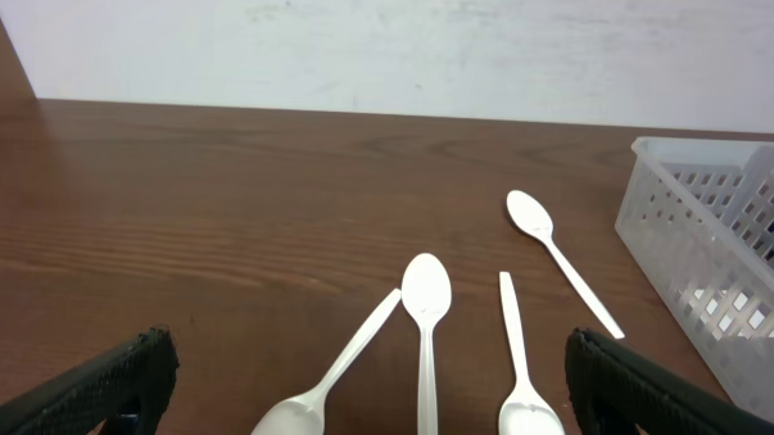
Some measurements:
**Question:** If this image were rotated 180 degrees, which side of the gripper would the white spoon located at <530, 216> be on, left or right?
**Answer:** left

**Question:** Which side border of the image, right or left, has more space between it and the grey container located at <695, 218>?
**Answer:** left

**Question:** If the grey container located at <695, 218> were knocked straight sideways toward the closer of the photo's left and right edges, which edge would it head for, right or left?
**Answer:** right

